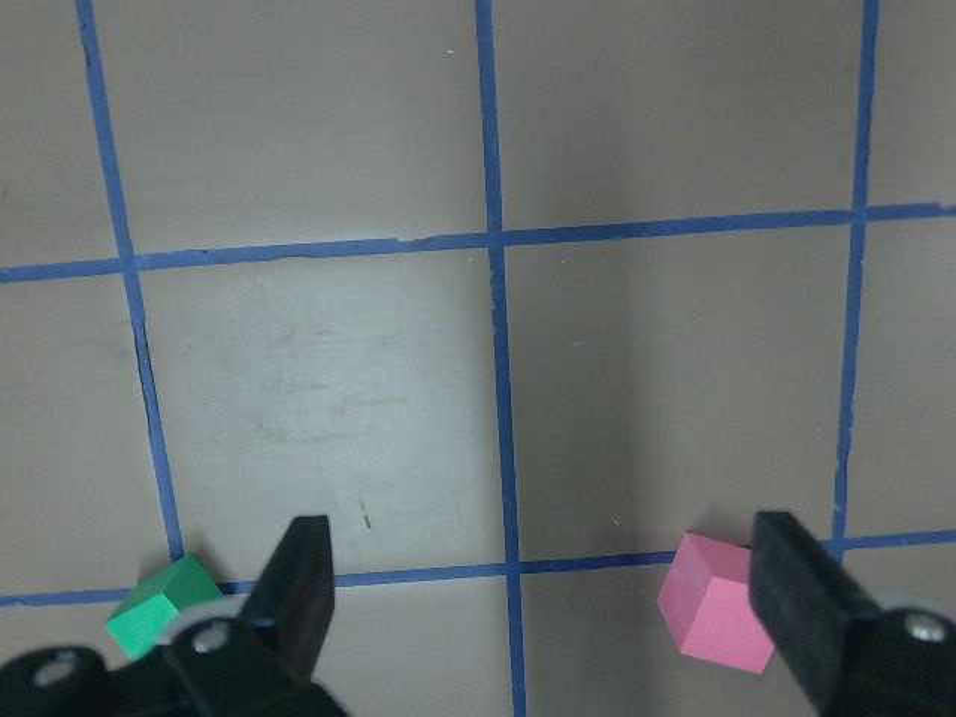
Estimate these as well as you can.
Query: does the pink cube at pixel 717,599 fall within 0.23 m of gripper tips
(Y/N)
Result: N
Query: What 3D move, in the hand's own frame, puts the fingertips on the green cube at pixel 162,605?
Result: 0.232 m to the left, then 0.183 m down, then 0.260 m forward
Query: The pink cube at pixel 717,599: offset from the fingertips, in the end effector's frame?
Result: 0.131 m to the right, then 0.177 m down, then 0.267 m forward
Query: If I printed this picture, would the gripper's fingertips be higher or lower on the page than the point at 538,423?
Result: lower
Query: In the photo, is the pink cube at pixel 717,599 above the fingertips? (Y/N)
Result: N
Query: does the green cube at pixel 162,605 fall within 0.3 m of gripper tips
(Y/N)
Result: N
